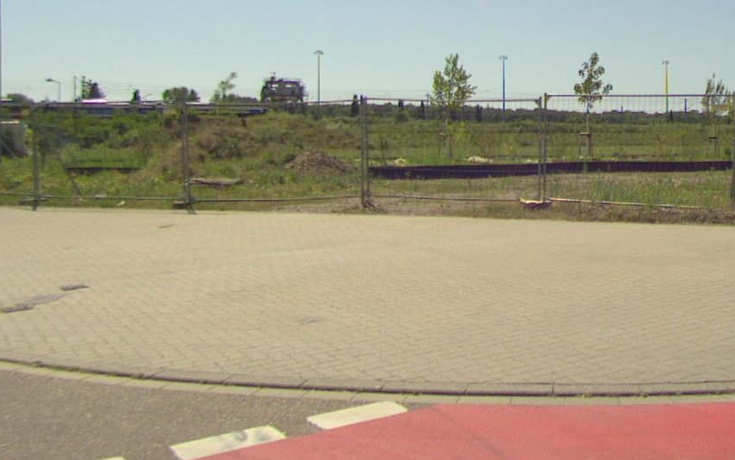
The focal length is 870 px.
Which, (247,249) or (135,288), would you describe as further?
(247,249)

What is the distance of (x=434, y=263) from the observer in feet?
31.0

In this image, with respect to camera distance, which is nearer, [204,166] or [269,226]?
[269,226]

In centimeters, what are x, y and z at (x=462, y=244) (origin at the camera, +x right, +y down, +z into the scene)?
(120, 17, 1085)

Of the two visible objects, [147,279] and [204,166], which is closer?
[147,279]

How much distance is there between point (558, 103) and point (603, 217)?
8.04 feet

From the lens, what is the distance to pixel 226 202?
56.4 ft

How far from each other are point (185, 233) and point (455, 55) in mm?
36705

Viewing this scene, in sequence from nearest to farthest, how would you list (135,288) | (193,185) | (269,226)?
(135,288) → (269,226) → (193,185)

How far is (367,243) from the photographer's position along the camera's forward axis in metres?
11.2

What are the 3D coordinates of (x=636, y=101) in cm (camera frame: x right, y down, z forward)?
(453, -205, 1404)

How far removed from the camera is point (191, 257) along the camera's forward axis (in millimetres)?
10810

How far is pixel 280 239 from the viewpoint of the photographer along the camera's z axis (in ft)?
39.7

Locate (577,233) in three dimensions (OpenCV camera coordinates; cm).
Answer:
(284, 6, 1153)

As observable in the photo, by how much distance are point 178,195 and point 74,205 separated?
6.77ft

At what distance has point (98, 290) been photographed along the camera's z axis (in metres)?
8.77

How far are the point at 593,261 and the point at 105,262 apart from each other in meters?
5.60

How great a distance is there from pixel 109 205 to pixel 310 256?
8.19 meters

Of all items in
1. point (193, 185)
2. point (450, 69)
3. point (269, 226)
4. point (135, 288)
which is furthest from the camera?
point (450, 69)

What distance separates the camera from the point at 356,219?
14.1 metres

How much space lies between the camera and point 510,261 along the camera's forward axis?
919 centimetres

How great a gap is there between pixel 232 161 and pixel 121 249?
40.4 feet

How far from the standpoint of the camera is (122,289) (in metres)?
8.86
